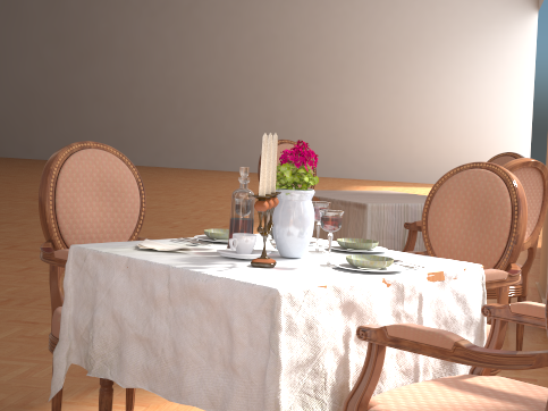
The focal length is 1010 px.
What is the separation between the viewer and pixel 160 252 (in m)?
2.59

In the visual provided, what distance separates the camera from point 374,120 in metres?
19.8

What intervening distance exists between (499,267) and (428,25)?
1688 centimetres

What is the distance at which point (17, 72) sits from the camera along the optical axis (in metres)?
21.3

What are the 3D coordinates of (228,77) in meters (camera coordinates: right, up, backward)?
(-0.92, 2.60, -20.38)

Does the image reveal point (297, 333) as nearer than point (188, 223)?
Yes

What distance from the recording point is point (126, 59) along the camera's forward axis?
68.2ft

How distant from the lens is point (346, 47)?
19855 mm

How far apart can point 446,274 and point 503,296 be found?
727 mm

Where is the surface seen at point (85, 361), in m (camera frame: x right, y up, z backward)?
(-0.48, -0.39, -2.62)

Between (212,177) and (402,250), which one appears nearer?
(402,250)

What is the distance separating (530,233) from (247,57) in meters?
16.2

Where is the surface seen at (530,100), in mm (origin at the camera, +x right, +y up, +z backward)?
(4972, 2029, -19201)

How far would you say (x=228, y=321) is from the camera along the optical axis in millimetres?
2224

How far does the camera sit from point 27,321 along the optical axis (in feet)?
16.3

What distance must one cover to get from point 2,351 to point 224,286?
2.40 m

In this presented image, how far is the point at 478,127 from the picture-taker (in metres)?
19.4

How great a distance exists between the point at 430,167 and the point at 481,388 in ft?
57.6

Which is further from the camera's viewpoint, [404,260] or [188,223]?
[188,223]

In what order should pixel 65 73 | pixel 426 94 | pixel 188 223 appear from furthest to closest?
1. pixel 65 73
2. pixel 426 94
3. pixel 188 223

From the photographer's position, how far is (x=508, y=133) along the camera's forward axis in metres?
19.3

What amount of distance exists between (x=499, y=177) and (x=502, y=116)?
1661 cm

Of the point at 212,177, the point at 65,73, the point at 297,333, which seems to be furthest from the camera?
the point at 65,73
